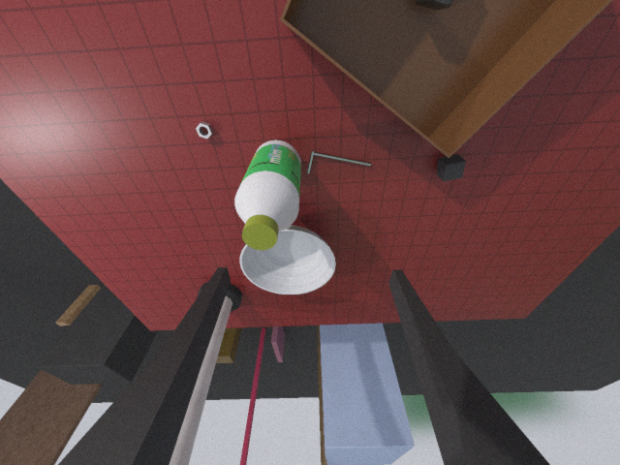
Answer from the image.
> Find the depth of the bottle located at (269,194). No need to be exact.
21 cm
> Find the depth of the bowl located at (290,263). No need to be exact.
43 cm
> Find the depth of the hex key located at (333,157). No need to be exact.
31 cm
> Find the depth of point (516,227). No need to be exact.
39 cm
> Find the depth of the cube located at (450,168). No need to be exact.
30 cm
> Find the depth of point (44,393). No need to be exact.
172 cm
